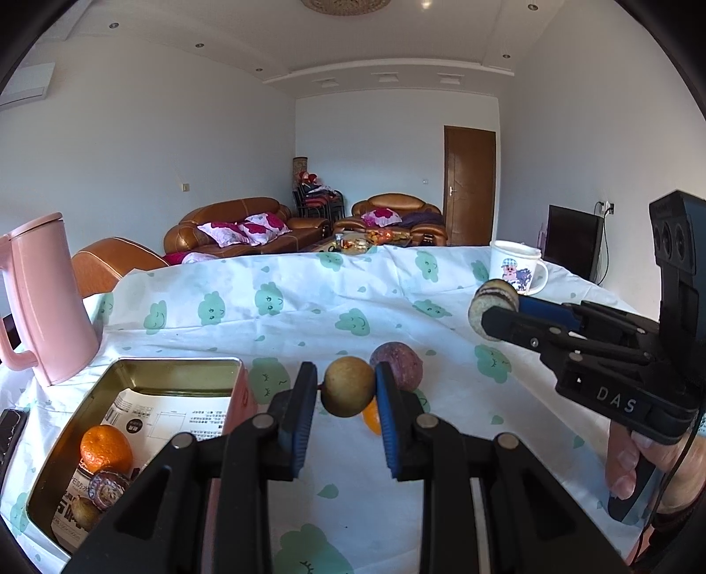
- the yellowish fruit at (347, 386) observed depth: 0.105 metres
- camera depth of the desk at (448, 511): 0.043 metres
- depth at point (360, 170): 4.116 metres
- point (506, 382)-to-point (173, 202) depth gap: 2.017 metres
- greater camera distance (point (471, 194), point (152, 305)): point (471, 194)
